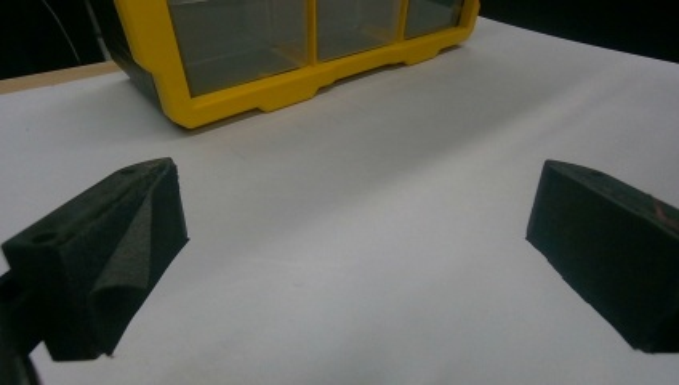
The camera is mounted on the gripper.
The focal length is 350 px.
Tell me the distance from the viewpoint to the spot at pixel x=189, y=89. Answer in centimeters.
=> Its depth is about 25.5 cm.
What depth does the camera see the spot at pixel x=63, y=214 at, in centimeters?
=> The depth is 6.2 cm.
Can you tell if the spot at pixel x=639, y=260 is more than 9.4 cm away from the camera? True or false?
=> False
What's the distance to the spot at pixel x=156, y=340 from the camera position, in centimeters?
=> 14.6 cm.
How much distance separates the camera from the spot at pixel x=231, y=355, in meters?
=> Around 0.143 m.
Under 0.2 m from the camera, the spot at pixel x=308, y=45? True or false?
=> False
